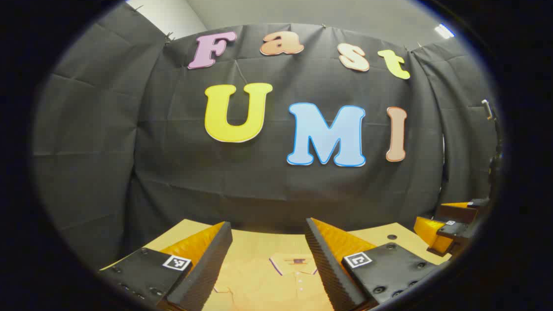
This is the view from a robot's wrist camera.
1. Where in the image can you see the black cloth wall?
(267, 187)
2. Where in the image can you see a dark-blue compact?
I can't spot any dark-blue compact.
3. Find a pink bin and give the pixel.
The camera can't see the pink bin from here.
